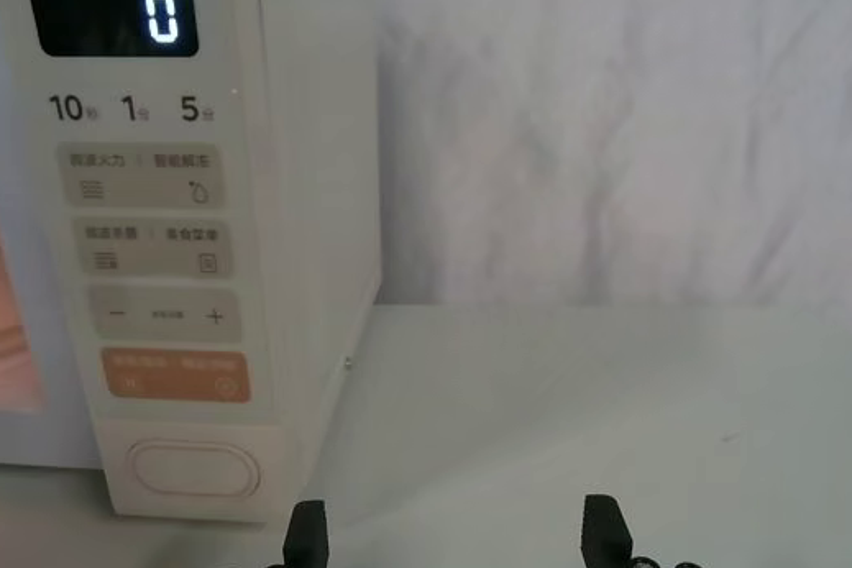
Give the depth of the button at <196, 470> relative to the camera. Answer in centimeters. 27.3
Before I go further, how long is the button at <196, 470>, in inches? 2.2
